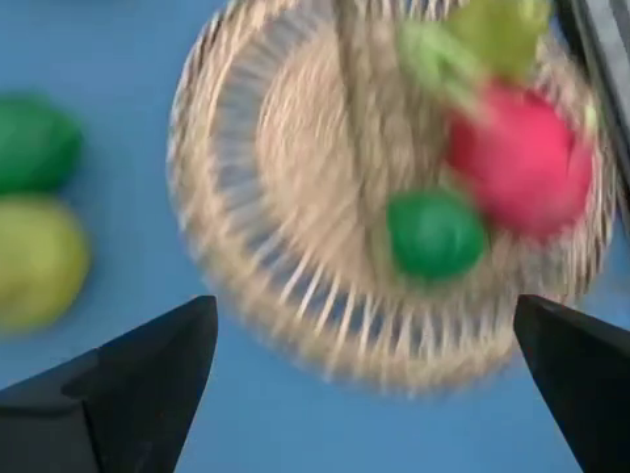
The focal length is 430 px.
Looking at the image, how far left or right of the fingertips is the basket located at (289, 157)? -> left 38 millimeters
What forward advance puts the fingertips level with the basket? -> about 231 millimeters
